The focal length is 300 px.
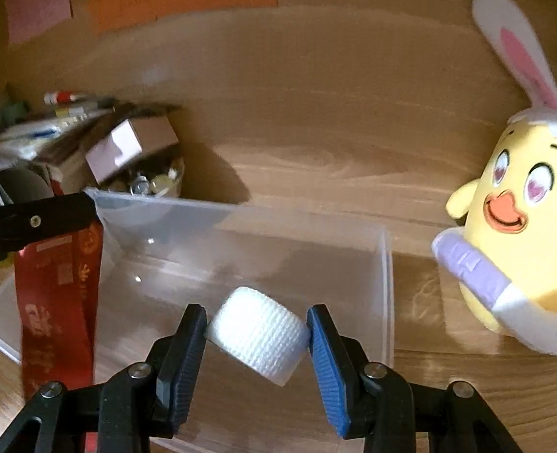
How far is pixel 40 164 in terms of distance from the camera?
230 millimetres

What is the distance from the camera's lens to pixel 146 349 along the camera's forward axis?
0.202 metres

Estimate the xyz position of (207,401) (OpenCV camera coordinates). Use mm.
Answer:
(-47, 119, 176)

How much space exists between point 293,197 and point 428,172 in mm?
149

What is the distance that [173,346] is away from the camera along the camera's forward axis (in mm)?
83

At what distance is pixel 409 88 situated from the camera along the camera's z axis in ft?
0.759

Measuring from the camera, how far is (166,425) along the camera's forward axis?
0.187 ft

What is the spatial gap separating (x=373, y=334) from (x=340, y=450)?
0.264ft

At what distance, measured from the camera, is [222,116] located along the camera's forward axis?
0.290 m

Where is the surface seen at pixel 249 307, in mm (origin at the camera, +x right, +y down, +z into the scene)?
(-10, 30, 107)

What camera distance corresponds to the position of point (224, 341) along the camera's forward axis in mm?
103

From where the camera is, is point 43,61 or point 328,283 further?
point 43,61

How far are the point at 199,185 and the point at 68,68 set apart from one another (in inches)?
9.33

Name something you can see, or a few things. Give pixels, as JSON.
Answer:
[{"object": "clear plastic bin", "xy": [387, 286]}]

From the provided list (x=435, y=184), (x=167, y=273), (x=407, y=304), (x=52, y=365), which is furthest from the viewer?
(x=435, y=184)

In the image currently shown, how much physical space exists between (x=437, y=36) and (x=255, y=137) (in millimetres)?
206

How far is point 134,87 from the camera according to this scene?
0.281 meters

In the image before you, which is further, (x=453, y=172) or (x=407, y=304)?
(x=453, y=172)
